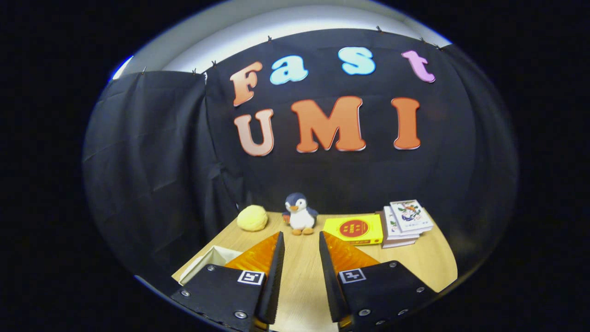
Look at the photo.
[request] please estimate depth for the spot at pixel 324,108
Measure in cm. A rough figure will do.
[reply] 68 cm
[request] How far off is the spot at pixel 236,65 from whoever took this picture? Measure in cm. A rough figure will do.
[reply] 76 cm
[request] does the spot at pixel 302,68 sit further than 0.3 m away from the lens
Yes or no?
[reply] yes
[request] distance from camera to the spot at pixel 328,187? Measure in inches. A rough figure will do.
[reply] 32 in
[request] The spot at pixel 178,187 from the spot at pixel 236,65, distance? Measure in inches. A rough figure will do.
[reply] 43 in
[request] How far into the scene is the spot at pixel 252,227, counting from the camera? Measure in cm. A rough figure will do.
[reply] 68 cm
